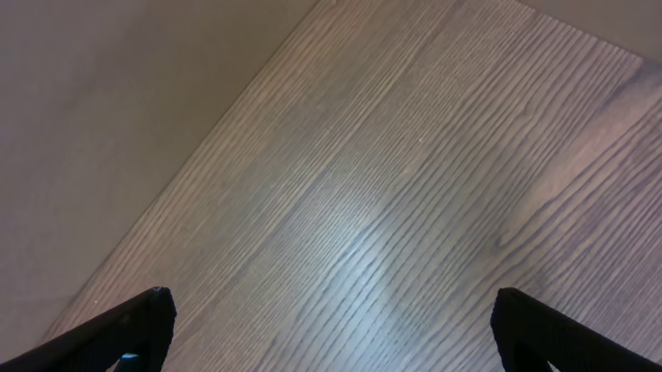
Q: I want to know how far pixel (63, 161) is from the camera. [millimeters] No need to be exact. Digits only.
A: 337
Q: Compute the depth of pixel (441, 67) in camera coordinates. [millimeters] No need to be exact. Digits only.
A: 412
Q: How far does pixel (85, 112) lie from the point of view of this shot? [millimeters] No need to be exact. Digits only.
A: 323
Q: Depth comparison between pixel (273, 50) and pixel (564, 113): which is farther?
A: pixel (273, 50)
